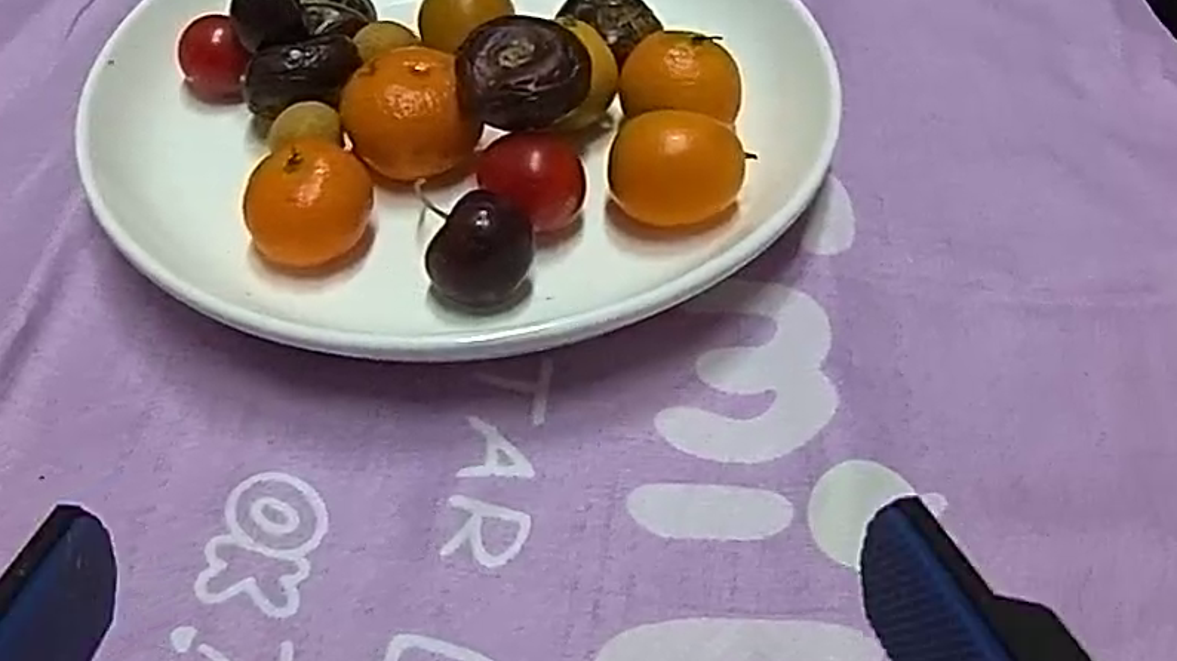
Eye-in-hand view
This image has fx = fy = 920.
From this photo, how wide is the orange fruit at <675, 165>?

4.0 centimeters.

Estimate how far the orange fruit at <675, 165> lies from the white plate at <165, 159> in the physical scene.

17.0 centimeters.

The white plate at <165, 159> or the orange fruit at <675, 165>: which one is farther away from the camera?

The white plate.

